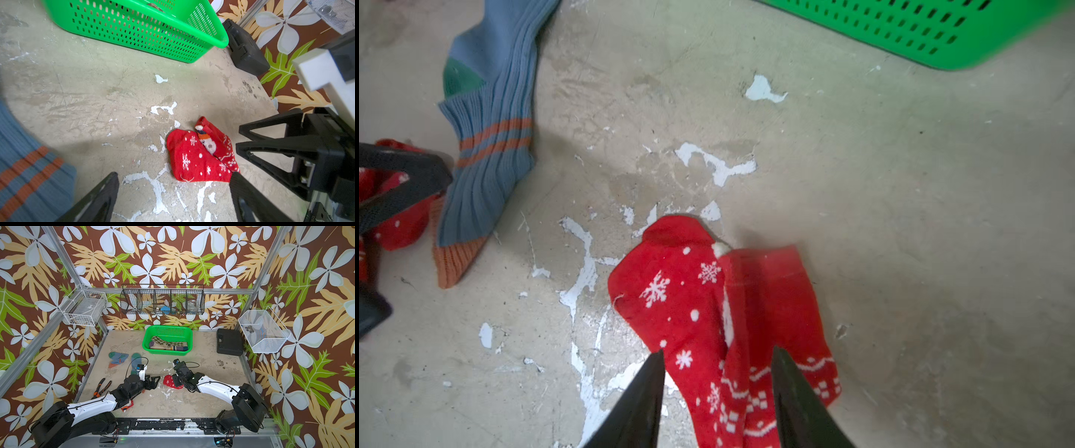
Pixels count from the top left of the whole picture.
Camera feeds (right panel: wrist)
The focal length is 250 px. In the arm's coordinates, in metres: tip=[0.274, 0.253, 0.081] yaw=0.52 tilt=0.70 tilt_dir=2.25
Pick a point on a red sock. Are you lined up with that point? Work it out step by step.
Red sock: pixel (688, 296)
Spot straight below the gripper: (727, 341)
Error right in the picture ≈ -0.028 m
Error up in the picture ≈ 0.021 m
Picture right, in the arm's axes = (cos(yaw), sin(yaw)) = (cos(0.52), sin(0.52)) = (0.868, 0.497)
Picture up, in the arm's axes = (-sin(yaw), cos(yaw)) = (-0.497, 0.868)
Move = error right * picture right + error up * picture up = -0.028 * (0.868, 0.497) + 0.021 * (-0.497, 0.868) = (-0.035, 0.004) m
New position = tip + move = (0.274, 0.253) + (-0.035, 0.004) = (0.239, 0.257) m
Length of the move = sqrt((-0.035)^2 + 0.004^2) = 0.035 m
Lined up (within 0.02 m)? 0.035 >= 0.02, so no
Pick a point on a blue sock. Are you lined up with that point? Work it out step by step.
Blue sock: pixel (490, 155)
Spot straight below the gripper: (727, 341)
Error right in the picture ≈ -0.191 m
Error up in the picture ≈ 0.120 m
Picture right, in the arm's axes = (cos(yaw), sin(yaw)) = (cos(0.52), sin(0.52)) = (0.868, 0.497)
Picture up, in the arm's axes = (-sin(yaw), cos(yaw)) = (-0.497, 0.868)
Move = error right * picture right + error up * picture up = -0.191 * (0.868, 0.497) + 0.120 * (-0.497, 0.868) = (-0.225, 0.009) m
New position = tip + move = (0.274, 0.253) + (-0.225, 0.009) = (0.049, 0.262) m
Length of the move = sqrt((-0.225)^2 + 0.009^2) = 0.225 m
Lined up (within 0.02 m)? 0.225 >= 0.02, so no
